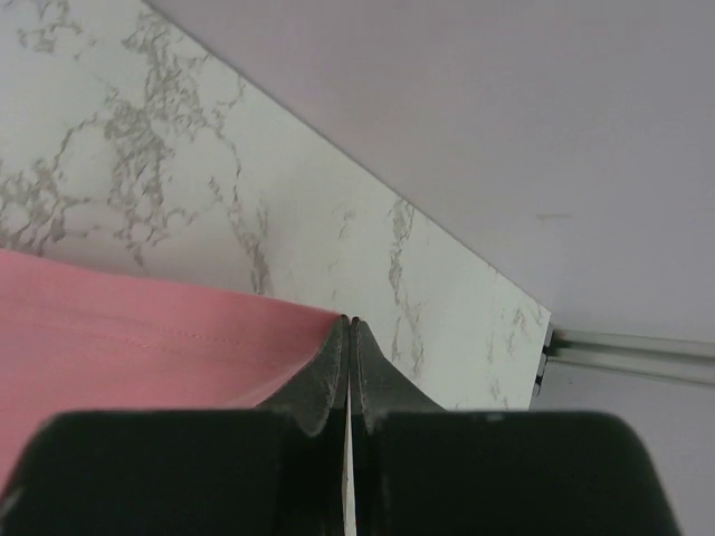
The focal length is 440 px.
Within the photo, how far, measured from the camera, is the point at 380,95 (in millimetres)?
205

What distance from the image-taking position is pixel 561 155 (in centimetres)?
20.1

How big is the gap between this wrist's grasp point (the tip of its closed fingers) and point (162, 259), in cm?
10.3

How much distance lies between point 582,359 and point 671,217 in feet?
0.77

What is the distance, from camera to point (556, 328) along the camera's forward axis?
1.403 ft

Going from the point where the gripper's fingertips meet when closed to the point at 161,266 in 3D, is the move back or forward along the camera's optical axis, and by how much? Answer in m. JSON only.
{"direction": "forward", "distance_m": 0.050}

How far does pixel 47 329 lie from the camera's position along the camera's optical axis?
0.17 m

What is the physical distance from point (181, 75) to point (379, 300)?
0.538ft

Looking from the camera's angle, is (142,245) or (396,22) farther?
(142,245)

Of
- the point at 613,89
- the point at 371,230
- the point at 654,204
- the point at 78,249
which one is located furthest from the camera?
the point at 371,230

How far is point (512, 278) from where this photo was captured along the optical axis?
351mm

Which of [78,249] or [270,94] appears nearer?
[78,249]

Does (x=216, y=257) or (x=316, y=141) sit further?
(x=316, y=141)

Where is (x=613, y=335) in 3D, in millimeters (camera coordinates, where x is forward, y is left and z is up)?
(390, -233, -60)

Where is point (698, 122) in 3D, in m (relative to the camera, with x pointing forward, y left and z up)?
(0.159, -0.126, 0.054)

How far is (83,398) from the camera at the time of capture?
0.18 m

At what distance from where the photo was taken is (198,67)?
21.1 cm

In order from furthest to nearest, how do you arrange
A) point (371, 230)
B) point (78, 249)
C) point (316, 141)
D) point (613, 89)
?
point (371, 230) → point (316, 141) → point (78, 249) → point (613, 89)

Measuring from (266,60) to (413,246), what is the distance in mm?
145

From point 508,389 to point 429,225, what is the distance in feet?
0.51

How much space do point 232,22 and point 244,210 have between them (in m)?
0.09

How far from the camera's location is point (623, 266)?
27.3cm

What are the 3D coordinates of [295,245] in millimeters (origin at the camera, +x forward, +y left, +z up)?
(240, 33, 13)

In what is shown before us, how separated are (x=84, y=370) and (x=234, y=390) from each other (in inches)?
2.47

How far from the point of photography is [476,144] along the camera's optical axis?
8.43 inches

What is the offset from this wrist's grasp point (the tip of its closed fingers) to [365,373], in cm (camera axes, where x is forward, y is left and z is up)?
(-5.3, -0.4, -0.2)

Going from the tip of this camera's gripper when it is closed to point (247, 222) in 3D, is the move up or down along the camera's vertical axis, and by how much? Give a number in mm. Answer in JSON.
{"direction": "up", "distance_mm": 44}
